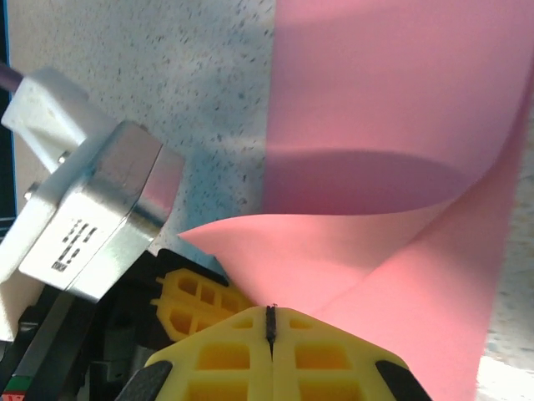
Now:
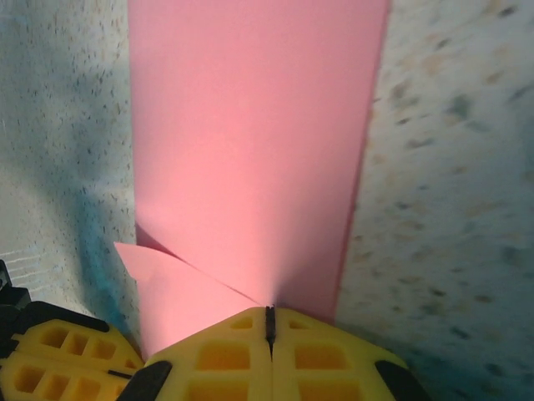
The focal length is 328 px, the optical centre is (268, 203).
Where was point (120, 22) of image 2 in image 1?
out of view
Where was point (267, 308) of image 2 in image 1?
on the gripper
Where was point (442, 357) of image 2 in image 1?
out of view
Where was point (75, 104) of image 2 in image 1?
[230, 46]
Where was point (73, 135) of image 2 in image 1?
[215, 80]
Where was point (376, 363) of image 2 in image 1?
on the gripper
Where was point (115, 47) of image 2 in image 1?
out of view
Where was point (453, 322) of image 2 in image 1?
out of view
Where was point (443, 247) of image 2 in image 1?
out of view
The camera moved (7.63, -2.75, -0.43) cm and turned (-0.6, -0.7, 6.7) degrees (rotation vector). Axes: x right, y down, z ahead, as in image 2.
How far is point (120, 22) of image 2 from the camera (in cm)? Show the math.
In image 1: out of view, so can't triangulate
Depth by eye ≈ 12.8 cm
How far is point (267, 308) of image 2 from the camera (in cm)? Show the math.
In image 1: it moves with the camera, so can't triangulate
Depth by eye ≈ 8.8 cm
